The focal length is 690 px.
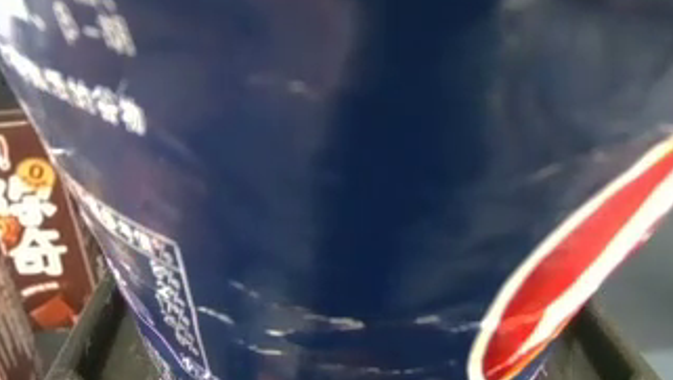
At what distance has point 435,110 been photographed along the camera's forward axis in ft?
0.12

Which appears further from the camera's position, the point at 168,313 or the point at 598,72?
the point at 168,313

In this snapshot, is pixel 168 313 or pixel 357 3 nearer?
pixel 357 3

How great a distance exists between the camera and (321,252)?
4.6 cm

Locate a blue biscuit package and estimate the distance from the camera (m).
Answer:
(332, 145), 0.039 m

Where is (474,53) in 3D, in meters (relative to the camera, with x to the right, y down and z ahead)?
(0.007, -0.007, 0.035)

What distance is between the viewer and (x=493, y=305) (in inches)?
2.08

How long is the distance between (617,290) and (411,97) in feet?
1.50

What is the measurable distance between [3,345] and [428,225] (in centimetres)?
26.2

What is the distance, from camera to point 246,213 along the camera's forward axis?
0.144 feet

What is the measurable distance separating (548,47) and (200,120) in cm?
1.9

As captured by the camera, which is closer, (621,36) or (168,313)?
(621,36)

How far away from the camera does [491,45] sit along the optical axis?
35mm

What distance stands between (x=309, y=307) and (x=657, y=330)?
0.43 m

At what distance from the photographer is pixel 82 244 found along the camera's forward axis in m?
0.39

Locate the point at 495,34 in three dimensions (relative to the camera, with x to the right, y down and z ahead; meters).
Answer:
(0.008, -0.007, 0.035)

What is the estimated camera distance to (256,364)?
59 millimetres

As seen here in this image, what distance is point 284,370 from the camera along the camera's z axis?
0.195 ft
